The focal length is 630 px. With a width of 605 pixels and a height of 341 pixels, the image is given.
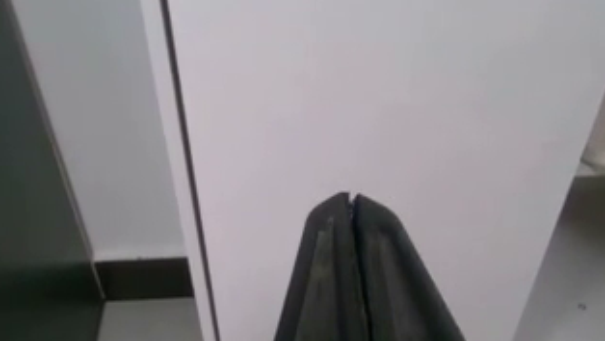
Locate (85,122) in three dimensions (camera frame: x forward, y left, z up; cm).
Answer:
(70.4, 23.8, 5.2)

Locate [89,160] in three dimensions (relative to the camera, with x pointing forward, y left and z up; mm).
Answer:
(733, 245, 10)

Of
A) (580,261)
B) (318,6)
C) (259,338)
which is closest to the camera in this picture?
(318,6)

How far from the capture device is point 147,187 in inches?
29.97

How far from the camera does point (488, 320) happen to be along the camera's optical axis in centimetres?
52.8

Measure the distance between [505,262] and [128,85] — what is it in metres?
0.425

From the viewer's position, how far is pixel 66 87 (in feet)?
2.222

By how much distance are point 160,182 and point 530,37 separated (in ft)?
1.625

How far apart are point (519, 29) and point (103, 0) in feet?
1.360

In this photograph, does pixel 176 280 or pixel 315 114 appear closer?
pixel 315 114

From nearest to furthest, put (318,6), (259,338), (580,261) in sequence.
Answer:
(318,6) < (259,338) < (580,261)

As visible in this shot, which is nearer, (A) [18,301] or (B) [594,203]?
(A) [18,301]

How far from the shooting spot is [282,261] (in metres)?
0.467

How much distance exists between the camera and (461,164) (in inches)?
16.79

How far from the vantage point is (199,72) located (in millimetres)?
370

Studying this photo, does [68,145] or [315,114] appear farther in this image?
[68,145]

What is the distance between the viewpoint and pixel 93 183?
0.752 meters

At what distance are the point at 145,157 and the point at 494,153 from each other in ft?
1.439

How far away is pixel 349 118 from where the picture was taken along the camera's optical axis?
39.7 centimetres

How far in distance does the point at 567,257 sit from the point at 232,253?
43.4cm

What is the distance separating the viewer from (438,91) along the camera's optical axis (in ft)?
1.282

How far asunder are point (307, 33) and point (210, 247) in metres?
0.175

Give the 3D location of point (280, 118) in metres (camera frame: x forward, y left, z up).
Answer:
(0.393, 0.013, 0.031)
